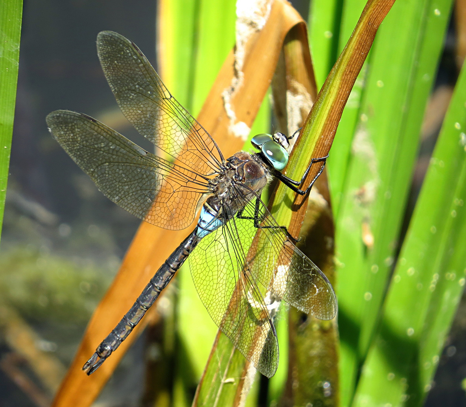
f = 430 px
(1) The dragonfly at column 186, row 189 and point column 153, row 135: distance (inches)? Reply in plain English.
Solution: 0.6 inches
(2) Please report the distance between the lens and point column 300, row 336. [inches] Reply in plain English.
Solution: 3.7 inches from the camera.
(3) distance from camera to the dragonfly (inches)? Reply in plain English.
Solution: 4.0 inches from the camera.
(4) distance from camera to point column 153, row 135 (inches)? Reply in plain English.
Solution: 3.9 inches or so.
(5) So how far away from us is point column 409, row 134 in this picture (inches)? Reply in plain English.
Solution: Point column 409, row 134 sits about 3.9 inches away.
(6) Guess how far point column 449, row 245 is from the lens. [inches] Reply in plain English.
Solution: Maybe 4.0 inches.
